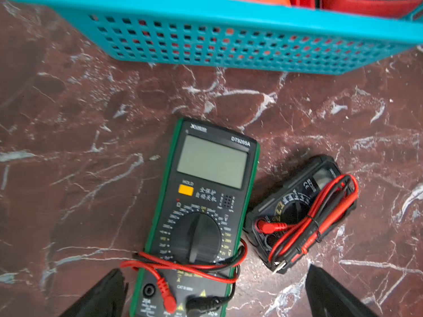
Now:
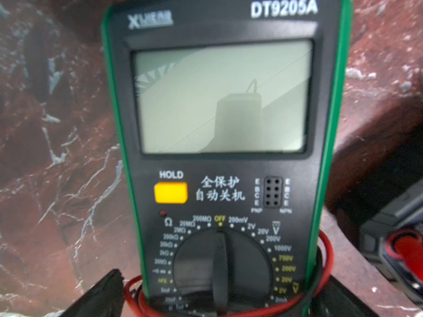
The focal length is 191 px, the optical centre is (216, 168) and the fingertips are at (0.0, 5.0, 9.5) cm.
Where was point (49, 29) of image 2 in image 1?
[130, 94]
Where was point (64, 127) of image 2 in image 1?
[111, 135]
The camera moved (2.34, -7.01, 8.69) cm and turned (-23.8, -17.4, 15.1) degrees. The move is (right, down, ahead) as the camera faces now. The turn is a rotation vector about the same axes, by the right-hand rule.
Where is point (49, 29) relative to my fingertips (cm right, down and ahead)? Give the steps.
In image 1: (130, 94)
Lens distortion: small
With the camera's turn undone = (130, 94) rotated by (23.8, 17.4, -15.1) degrees = (151, 20)
Disparity in x = 151 - 49 = 102 px
Pixels from centre = 151 - 216 = -65 px
Depth = (focal length · move right - pixels from centre · move ahead) / disparity = (191 · 2.34 - (-65) · 8.69) / 102 = (446.94 - (-564.85)) / 102 = 1011.79 / 102 = 9.9 cm
Right of the camera ≈ -8.7 cm
Down from the camera ≈ -6.8 cm
Offset = (right, down, depth) - fingertips = (-8.7, -6.8, 9.9) - (0.0, 5.0, 9.5) = (-8.7, -11.8, 0.4) cm
Between the fingers? no
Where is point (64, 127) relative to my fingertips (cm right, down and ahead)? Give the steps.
In image 1: (111, 135)
Lens distortion: small
With the camera's turn undone = (111, 135) rotated by (23.8, 17.4, -15.1) degrees = (153, 76)
Disparity in x = 153 - 64 = 89 px
Pixels from centre = 153 - 216 = -63 px
Depth = (focal length · move right - pixels from centre · move ahead) / disparity = (191 · 2.34 - (-63) · 8.69) / 89 = (446.94 - (-547.47)) / 89 = 994.41 / 89 = 11.2 cm
Right of the camera ≈ -8.9 cm
Down from the camera ≈ -2.2 cm
Offset = (right, down, depth) - fingertips = (-8.9, -2.2, 11.2) - (0.0, 5.0, 9.5) = (-8.9, -7.2, 1.7) cm
Between the fingers? no
